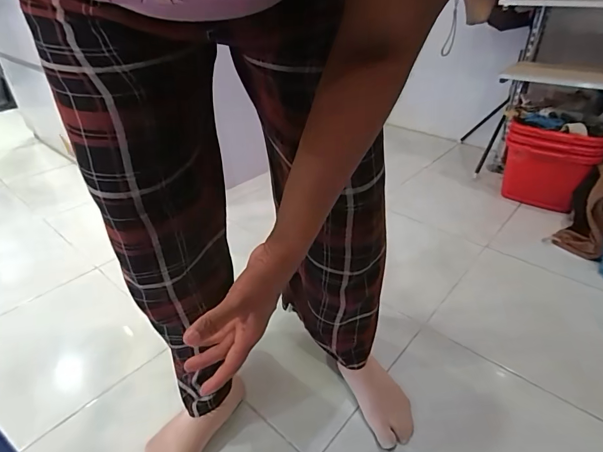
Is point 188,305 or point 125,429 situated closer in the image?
point 188,305

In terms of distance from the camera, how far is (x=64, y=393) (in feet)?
2.760

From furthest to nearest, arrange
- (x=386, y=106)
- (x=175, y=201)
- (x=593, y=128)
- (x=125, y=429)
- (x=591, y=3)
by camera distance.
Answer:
(x=591, y=3), (x=593, y=128), (x=125, y=429), (x=175, y=201), (x=386, y=106)

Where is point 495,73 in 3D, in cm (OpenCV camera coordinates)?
(79.8, -62.7, 155.3)

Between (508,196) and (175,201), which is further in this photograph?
(508,196)

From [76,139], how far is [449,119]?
160.1cm

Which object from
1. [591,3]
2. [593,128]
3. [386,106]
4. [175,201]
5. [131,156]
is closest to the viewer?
[386,106]

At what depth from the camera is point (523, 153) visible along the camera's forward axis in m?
1.297

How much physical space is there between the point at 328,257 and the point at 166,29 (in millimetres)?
337

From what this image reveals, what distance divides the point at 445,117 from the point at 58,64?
63.37 inches

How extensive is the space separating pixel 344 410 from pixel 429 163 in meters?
1.247

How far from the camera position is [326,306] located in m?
0.625

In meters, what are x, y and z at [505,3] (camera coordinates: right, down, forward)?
(0.699, -0.765, 1.292)

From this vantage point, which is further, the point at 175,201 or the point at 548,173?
the point at 548,173

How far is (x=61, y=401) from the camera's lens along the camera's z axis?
0.830 meters

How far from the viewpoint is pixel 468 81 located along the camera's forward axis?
5.343ft

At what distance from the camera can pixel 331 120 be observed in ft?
1.230

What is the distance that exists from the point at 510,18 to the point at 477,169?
1.794 ft

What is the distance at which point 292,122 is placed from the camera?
46.3 centimetres

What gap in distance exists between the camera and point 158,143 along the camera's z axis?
0.444 metres

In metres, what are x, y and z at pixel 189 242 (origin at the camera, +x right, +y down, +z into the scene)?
(-0.150, 0.022, 0.524)

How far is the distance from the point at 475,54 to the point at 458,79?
4.46 inches

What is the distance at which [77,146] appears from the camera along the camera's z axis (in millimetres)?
434
